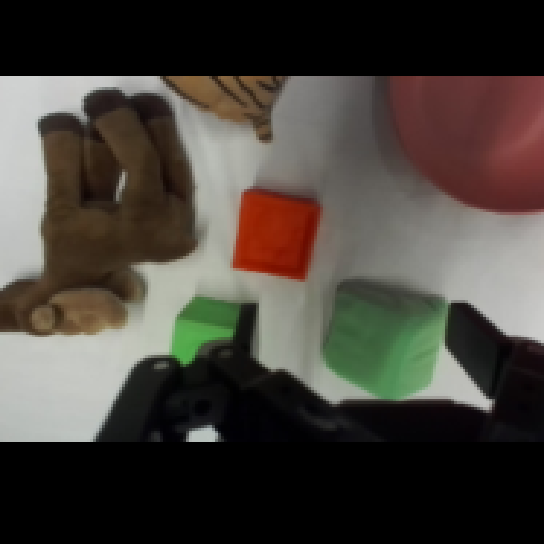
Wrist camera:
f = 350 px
So how far is point <65, 237> from the point at <208, 327>? Roughly is fine.

Straight-line distance, point <65, 237> to the point at <208, 327>: 0.12 metres.

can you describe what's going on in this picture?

a black gripper is reaching over a white surface with some toys and blocks on it. there's a brown plush animal on the left, a red block in the middle, two green blocks nearer the gripper, and part of a pinkish-red bowl in the top right corner. a bit of a tan, dark-striped object also pokes in at the top.

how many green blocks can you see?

two

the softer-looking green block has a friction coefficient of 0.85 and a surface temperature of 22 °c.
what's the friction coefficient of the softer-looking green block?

its friction coefficient is 0.85.

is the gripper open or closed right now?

it's open

